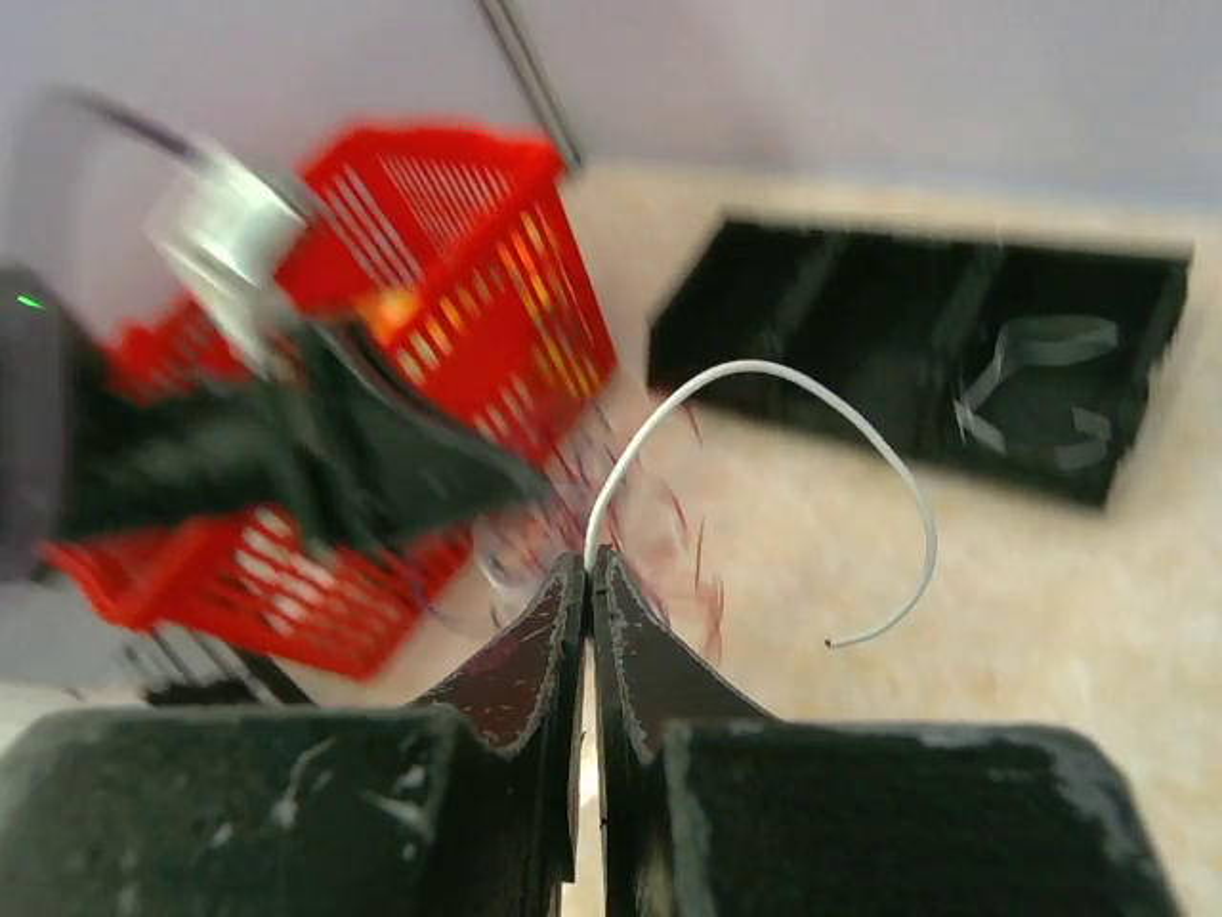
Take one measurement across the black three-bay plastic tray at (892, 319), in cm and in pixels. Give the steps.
Actual size ≈ 36.8 cm
Edge pixels: (700, 258), (1148, 378)
Apparent size = √((1148 - 700)² + (378 - 258)²) = 464 px
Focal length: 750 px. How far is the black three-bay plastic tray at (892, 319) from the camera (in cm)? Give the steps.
Distance from the camera = focal length · actual size / apparent size = 750 · 36.8 / 464 = 59.5 cm
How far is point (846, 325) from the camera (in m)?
0.66
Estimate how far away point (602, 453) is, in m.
0.69
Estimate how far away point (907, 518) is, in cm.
54.3
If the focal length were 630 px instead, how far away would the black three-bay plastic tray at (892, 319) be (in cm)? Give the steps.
Distance from the camera = focal length · actual size / apparent size = 630 · 36.8 / 464 = 50.0 cm
